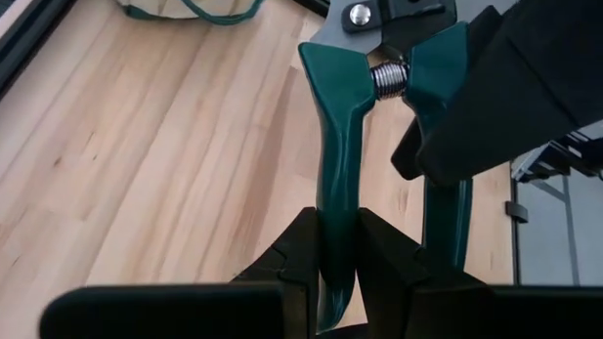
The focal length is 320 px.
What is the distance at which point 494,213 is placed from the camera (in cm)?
54.7

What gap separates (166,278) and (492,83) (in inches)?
12.82

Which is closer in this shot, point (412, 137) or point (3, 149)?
point (412, 137)

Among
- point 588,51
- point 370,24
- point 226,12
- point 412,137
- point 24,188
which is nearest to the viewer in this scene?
point 588,51

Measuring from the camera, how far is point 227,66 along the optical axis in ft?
1.343

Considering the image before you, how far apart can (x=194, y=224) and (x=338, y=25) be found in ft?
0.967

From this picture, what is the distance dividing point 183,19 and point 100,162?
0.208 meters

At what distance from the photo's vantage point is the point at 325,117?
0.092 metres

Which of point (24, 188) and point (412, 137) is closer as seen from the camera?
point (412, 137)

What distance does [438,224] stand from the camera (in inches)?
3.69

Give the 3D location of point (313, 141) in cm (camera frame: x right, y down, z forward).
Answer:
(1.6, -3.9, 43.2)

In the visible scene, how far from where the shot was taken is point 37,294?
0.891 feet

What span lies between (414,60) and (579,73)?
0.038 metres

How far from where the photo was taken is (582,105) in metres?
0.073

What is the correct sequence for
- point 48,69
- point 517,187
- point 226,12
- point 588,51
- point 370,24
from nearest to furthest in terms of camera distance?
point 588,51, point 370,24, point 48,69, point 226,12, point 517,187

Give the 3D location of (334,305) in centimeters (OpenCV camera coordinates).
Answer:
(1.0, 4.2, 9.8)

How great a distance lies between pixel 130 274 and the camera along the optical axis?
0.303 meters

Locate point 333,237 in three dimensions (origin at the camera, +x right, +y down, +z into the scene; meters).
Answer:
(0.010, 0.021, 0.096)

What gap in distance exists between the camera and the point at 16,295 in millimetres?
267

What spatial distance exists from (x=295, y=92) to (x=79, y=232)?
297mm

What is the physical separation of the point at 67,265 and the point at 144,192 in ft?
0.292

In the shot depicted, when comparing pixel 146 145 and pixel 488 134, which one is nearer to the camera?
pixel 488 134

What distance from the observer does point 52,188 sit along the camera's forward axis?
297 millimetres
